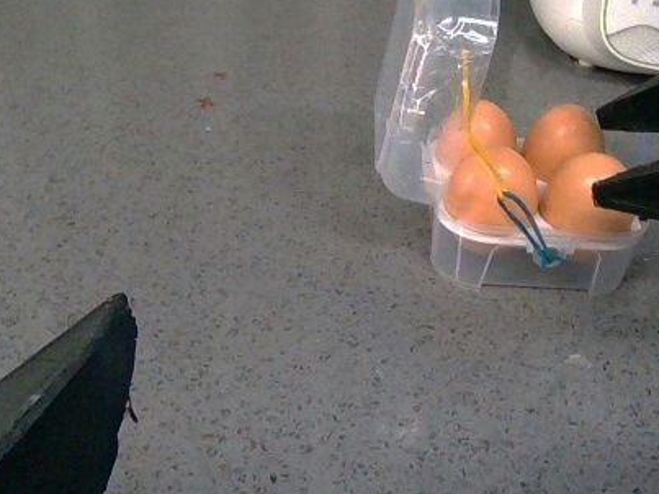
To center the gripper on the box located at 532,254, go left or right?
right
how much further does the gripper need to advance to be level with the box located at 532,254
I need it in mm. Number only.
161
